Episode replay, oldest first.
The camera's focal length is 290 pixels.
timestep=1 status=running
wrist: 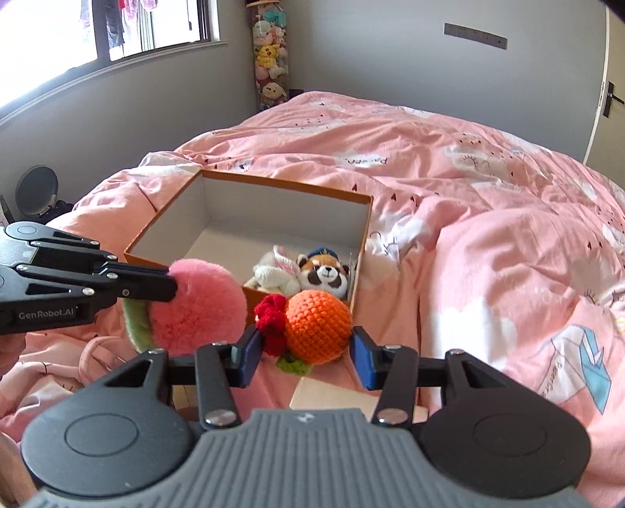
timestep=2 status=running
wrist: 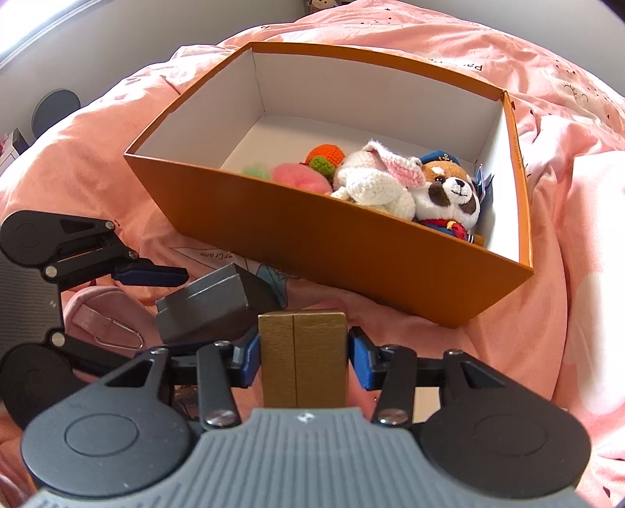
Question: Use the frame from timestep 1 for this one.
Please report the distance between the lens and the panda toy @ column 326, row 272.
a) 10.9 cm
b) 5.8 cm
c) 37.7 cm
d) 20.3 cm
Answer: c) 37.7 cm

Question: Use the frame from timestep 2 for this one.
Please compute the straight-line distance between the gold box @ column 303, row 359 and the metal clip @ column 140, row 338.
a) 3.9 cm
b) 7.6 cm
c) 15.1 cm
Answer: c) 15.1 cm

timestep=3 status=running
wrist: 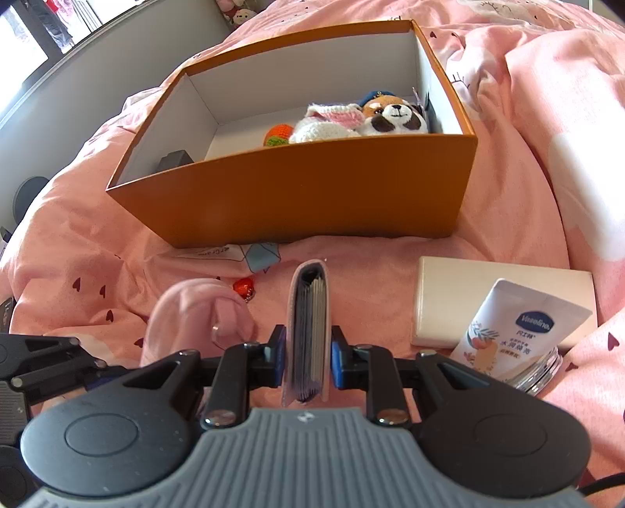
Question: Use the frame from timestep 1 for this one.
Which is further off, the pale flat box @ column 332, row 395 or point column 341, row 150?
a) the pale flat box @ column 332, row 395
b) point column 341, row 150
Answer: b) point column 341, row 150

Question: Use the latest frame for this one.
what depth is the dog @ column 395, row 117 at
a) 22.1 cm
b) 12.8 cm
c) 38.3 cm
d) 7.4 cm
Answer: a) 22.1 cm

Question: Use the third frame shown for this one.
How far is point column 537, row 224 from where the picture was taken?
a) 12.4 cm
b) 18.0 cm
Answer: b) 18.0 cm

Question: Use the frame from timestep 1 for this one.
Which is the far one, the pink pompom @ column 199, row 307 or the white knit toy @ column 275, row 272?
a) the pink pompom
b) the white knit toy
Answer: b) the white knit toy

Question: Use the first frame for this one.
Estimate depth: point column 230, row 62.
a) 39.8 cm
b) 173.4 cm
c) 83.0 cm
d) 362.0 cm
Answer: b) 173.4 cm

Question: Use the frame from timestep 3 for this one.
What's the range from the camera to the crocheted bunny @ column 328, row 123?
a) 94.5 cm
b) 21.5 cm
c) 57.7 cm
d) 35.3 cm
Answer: b) 21.5 cm

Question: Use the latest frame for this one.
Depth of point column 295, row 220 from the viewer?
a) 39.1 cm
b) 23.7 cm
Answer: b) 23.7 cm

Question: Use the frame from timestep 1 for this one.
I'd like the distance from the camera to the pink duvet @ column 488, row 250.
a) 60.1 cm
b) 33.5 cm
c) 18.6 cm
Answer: b) 33.5 cm

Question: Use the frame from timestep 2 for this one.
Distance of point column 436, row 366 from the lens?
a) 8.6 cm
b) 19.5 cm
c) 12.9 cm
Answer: a) 8.6 cm

